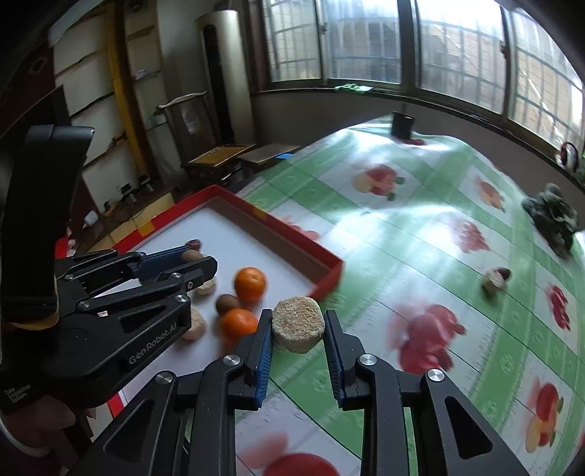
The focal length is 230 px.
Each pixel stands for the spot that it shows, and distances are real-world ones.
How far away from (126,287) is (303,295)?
0.23 meters

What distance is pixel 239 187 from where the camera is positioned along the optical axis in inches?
16.06

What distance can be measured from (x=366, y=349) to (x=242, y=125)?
6.452 feet

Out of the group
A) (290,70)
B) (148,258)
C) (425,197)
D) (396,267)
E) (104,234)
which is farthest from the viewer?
(290,70)

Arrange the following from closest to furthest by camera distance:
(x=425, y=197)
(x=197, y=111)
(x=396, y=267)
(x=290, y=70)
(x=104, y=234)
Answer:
(x=396, y=267), (x=425, y=197), (x=104, y=234), (x=197, y=111), (x=290, y=70)

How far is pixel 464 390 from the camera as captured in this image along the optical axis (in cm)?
13.5

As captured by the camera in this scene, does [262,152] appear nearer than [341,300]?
No

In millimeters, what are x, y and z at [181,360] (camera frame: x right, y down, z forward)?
(-105, 93, 177)

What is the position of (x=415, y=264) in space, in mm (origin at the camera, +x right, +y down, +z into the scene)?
(147, 5, 246)

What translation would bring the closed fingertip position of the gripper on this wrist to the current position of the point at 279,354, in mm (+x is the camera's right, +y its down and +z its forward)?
(-14, 47, 58)

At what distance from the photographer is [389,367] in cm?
7.1

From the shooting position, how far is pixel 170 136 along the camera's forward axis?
4.905 ft

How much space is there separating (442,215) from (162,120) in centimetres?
202.5

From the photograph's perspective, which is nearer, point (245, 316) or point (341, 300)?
point (245, 316)

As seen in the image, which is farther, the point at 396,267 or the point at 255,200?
the point at 255,200

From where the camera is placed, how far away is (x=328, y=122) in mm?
1375

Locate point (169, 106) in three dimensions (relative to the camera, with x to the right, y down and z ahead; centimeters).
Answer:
(-86.4, -106.3, 110.9)

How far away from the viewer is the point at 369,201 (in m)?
0.34

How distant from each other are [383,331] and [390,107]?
4.519 feet

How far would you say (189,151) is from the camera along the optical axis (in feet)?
4.71

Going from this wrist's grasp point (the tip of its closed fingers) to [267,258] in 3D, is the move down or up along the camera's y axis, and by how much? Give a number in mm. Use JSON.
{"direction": "up", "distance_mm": 38}

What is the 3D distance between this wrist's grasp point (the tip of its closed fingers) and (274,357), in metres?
0.08

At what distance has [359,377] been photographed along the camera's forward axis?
0.07 meters

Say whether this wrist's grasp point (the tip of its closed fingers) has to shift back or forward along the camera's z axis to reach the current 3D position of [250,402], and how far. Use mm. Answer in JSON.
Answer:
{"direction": "back", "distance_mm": 64}

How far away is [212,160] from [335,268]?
4.733 ft

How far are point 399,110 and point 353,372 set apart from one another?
1.44m

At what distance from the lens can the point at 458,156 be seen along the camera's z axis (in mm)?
382
